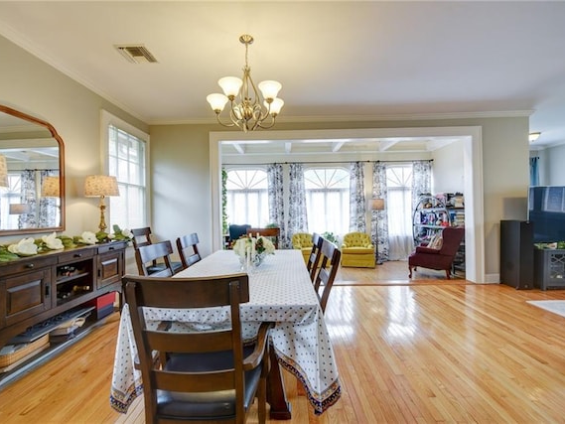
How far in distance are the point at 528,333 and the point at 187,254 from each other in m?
4.72

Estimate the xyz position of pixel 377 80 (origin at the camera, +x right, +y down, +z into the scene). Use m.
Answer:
(1.07, -1.48, 3.23)

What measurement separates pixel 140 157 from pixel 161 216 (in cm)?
96

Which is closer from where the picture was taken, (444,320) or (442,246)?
(444,320)

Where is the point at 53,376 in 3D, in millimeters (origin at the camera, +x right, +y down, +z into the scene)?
(-1670, 1198, 2037)

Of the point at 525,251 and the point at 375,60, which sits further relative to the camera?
the point at 525,251

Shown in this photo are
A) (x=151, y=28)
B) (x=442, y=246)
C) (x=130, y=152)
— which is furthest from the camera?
(x=442, y=246)

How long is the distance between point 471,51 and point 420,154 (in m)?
5.14

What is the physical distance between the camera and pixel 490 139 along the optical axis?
443cm

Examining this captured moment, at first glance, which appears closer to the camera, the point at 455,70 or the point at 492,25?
the point at 492,25

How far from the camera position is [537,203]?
4.24 meters

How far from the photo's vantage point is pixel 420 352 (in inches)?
93.1

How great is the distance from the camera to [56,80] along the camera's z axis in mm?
2696

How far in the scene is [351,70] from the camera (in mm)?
2946

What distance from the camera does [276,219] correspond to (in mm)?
7299

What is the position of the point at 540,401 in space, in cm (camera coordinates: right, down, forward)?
(157, 116, 177)

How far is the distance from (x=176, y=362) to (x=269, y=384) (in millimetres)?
582

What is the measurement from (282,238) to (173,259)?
3.35 m

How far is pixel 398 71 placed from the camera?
303cm

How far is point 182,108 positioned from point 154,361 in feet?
11.7

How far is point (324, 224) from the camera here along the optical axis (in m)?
7.53

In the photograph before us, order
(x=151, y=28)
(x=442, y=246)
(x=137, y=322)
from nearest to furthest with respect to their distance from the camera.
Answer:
(x=137, y=322), (x=151, y=28), (x=442, y=246)

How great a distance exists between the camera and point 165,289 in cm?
96
